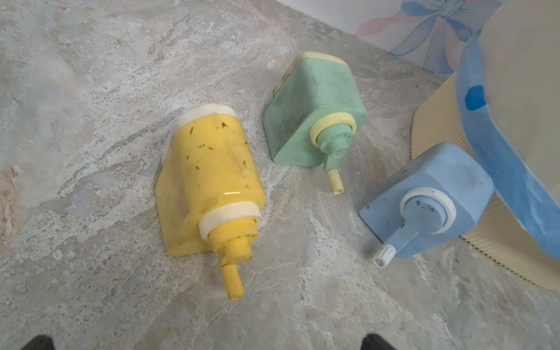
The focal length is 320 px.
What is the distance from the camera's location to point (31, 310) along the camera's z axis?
154 millimetres

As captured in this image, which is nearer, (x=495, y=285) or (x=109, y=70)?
(x=109, y=70)

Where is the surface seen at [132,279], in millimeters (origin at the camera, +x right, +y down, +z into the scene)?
(-95, 63, 191)

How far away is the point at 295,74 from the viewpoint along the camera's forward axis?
0.272 m

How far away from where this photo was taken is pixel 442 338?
0.298 meters

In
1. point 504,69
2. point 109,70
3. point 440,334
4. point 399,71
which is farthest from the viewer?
point 399,71

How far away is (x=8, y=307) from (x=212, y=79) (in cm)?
24.8

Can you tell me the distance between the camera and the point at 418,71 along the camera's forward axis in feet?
1.821

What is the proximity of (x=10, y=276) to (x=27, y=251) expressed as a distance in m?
0.015

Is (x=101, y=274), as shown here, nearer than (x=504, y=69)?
Yes

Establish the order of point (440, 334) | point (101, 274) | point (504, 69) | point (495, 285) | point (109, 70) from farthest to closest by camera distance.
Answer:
point (495, 285), point (504, 69), point (440, 334), point (109, 70), point (101, 274)

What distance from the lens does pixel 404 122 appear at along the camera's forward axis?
0.454 meters

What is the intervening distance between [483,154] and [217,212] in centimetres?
27.0

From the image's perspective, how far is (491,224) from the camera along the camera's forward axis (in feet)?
1.165

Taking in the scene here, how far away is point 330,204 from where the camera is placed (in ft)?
1.021

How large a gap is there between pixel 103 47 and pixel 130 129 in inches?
3.71

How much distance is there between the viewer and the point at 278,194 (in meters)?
0.287

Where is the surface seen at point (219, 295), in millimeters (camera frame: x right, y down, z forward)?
(-43, 77, 215)

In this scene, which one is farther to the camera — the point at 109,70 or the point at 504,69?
the point at 504,69

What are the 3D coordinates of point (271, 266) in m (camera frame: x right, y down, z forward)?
(-0.009, 0.065, 0.248)

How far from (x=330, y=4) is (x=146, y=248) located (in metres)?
0.464

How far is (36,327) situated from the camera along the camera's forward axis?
0.153 meters

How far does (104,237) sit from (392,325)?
8.95 inches
